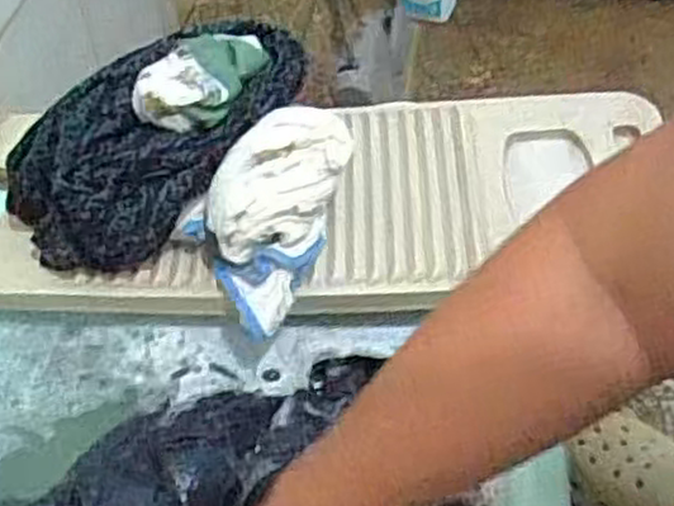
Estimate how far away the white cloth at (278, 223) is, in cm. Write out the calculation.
Edges: (321, 108), (249, 335)
Physical size: about 18.0 cm
Size in pixels = sqrt((321 - 249)^2 + (335 - 108)^2) = 238 px
Focal length: about 880 px
Depth = focal length * physical size / size in pixels = 880 * 18.0 / 238 = 66.6 cm
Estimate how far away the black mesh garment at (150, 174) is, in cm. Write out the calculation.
Edges: (269, 23), (49, 270)
Physical size: about 25.7 cm
Size in pixels = sqrt((269 - 49)^2 + (270 - 23)^2) = 331 px
Depth = focal length * physical size / size in pixels = 880 * 25.7 / 331 = 68.3 cm
